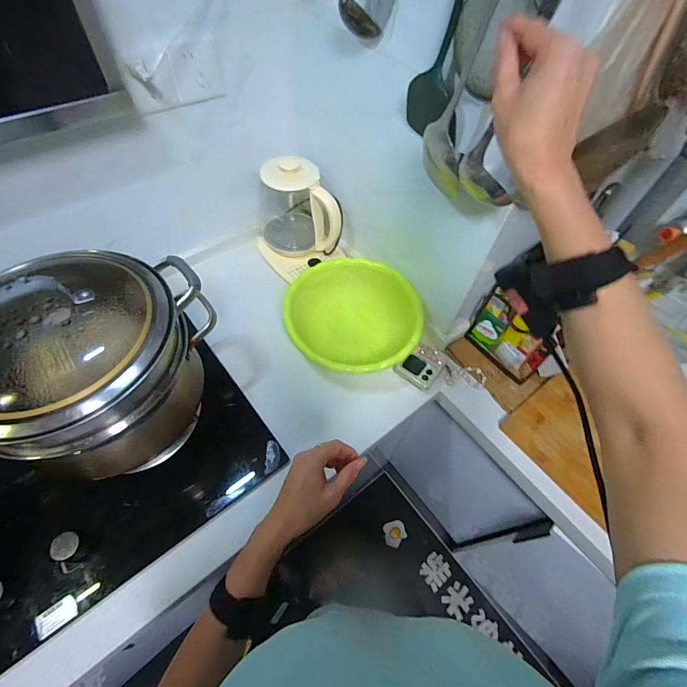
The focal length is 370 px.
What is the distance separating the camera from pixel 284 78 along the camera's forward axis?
71.6cm

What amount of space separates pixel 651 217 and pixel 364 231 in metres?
0.562

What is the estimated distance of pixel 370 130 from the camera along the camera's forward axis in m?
0.783

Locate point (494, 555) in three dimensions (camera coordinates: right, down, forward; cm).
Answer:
(48.9, 68.8, 119.4)

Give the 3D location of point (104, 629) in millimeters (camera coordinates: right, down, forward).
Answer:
(-334, 400, 514)

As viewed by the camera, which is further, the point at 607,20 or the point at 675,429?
the point at 607,20

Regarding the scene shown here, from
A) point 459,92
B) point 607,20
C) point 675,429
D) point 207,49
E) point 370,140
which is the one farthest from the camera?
point 370,140

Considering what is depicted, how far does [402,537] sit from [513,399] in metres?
0.818

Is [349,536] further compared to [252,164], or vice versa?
[349,536]

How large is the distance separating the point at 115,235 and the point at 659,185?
103.7 cm

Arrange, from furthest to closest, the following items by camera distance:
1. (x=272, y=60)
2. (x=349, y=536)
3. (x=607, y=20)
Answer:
(x=349, y=536) > (x=272, y=60) > (x=607, y=20)

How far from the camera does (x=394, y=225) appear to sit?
0.840m

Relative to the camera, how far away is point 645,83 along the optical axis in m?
0.369

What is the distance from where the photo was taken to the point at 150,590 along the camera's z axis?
53.7cm

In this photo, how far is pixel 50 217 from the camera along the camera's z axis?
0.673 metres

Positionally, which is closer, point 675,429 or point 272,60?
point 675,429

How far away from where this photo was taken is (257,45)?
653mm

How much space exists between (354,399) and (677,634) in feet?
1.890

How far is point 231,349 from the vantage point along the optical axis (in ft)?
2.511

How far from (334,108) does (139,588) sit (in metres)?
0.927

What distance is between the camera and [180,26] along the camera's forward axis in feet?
1.832

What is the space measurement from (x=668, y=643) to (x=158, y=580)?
599 millimetres

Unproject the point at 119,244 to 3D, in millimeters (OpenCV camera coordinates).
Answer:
(-473, -208, 774)
